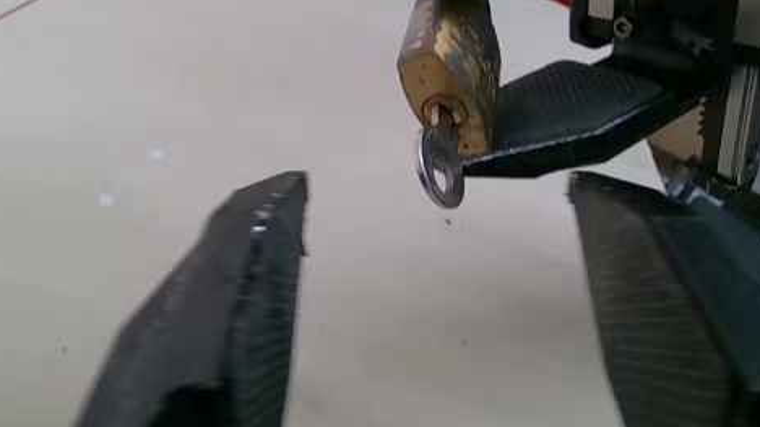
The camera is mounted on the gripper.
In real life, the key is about 1.6cm long.
